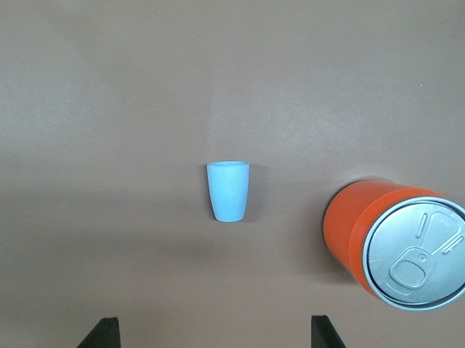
[request] Viewing this photo the right way up, on which side of the light-blue cup @ (227,176) does the orange can @ (408,243) appear: right or left?
[reply] Right.
[request] For an arm entering from the right edge of the camera's view, which of the light-blue cup @ (227,176) or the grey lid @ (423,252) is first in line?
[reply] The grey lid.
[request] Is the strip of image to the left of the grey lid @ (423,252) wider than the strip to its right?
[reply] Yes.
[request] Which half of a mirrored copy of this photo contains the orange can @ (408,243), left or right?
[reply] Left.
[request] Suppose the image is mirrored top-to-bottom; is the grey lid @ (423,252) then positioned lower in it than the light-blue cup @ (227,176)?
[reply] No.
